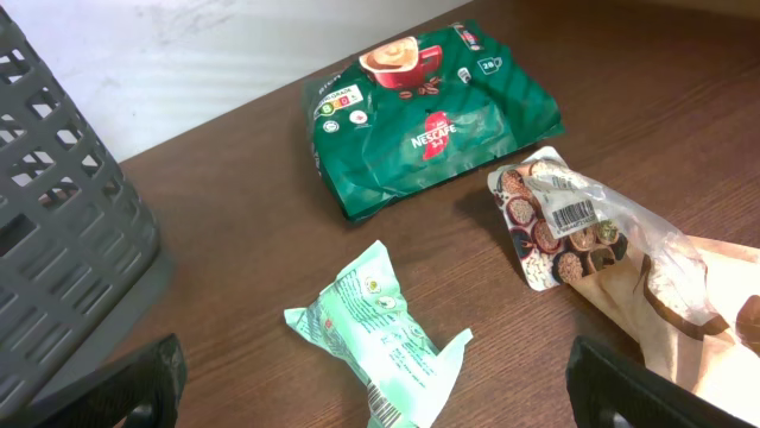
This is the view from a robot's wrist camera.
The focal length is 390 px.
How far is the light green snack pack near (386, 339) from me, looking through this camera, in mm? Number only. 212
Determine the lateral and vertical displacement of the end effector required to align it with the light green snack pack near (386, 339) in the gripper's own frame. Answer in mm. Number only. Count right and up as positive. (5, -81)
